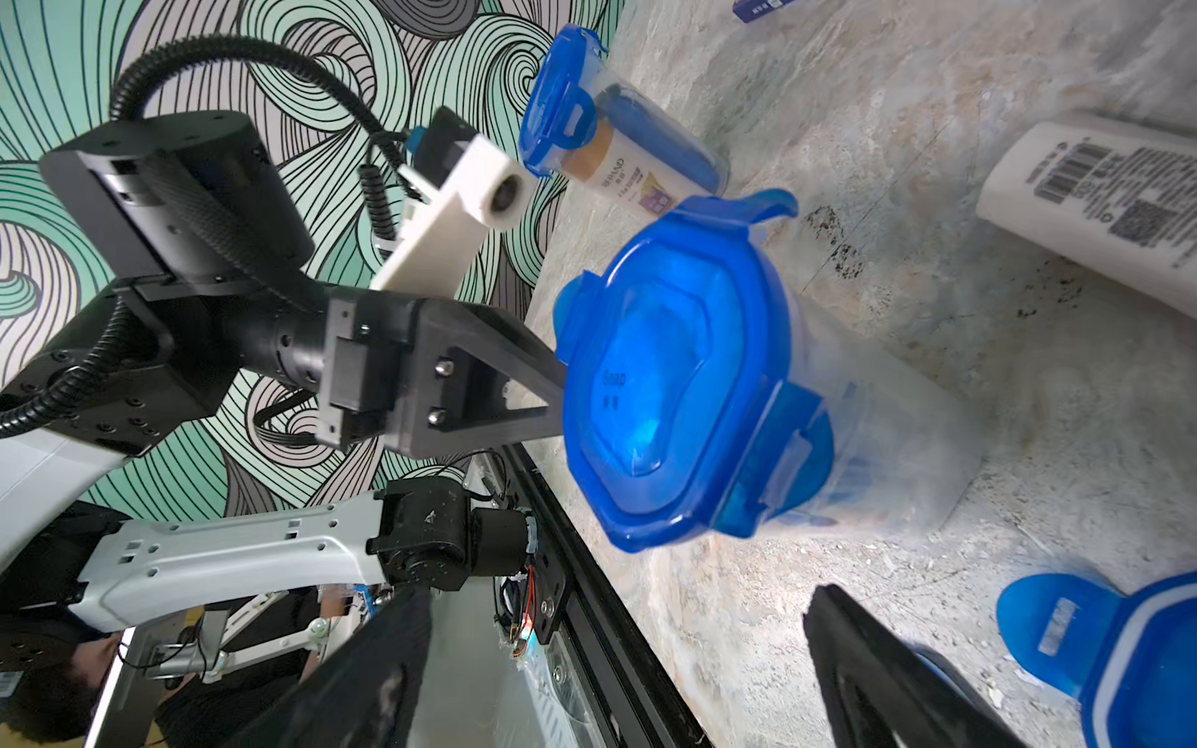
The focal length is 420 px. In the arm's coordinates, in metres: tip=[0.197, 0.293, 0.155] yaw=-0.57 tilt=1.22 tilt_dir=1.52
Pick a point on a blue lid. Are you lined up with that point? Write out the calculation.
Blue lid: pixel (558, 95)
Going straight down, the gripper lands at: (911, 612)
Offset right in the image ≈ -0.058 m
Offset up in the image ≈ 0.262 m
Image right, in the arm's axes = (cos(yaw), sin(yaw)) = (cos(-0.57), sin(-0.57)) = (0.842, -0.540)
Image up, in the arm's axes = (-sin(yaw), cos(yaw)) = (0.540, 0.842)
Move = offset right · image right + offset up · image up = -0.058 · (0.842, -0.540) + 0.262 · (0.540, 0.842) = (0.093, 0.252) m
New position = tip + move = (0.197, 0.293) + (0.093, 0.252) = (0.290, 0.545) m
Length of the move = √(0.093² + 0.252²) = 0.269 m
Lined up (within 0.02 m)? 0.269 ≥ 0.02, so no
